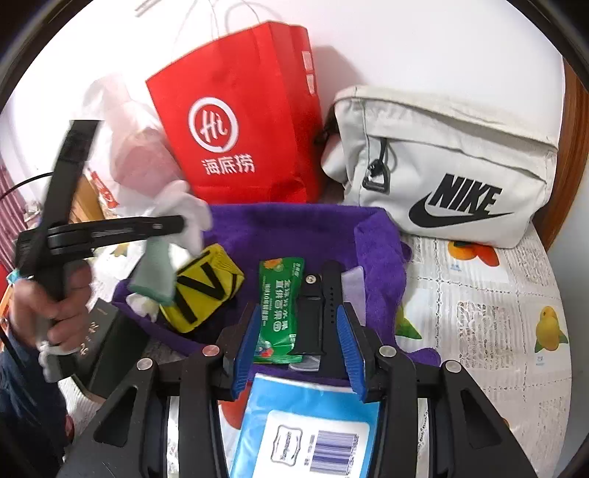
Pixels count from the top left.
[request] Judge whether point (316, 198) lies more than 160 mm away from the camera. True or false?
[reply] true
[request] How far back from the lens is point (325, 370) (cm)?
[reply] 16.8 cm.
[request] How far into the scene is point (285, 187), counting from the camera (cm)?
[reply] Looks like 30.5 cm.
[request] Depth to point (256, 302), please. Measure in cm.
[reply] 24.1 cm or so.
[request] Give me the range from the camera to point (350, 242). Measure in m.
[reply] 0.272 m, roughly.
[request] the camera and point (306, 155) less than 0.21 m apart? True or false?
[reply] false
